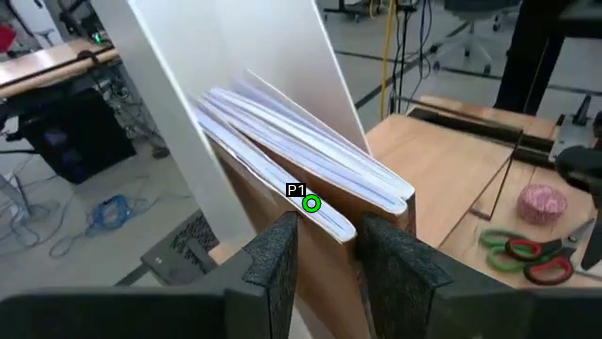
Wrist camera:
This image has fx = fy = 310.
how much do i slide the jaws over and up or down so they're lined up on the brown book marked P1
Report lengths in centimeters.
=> 0.8 centimetres left, 0.8 centimetres up
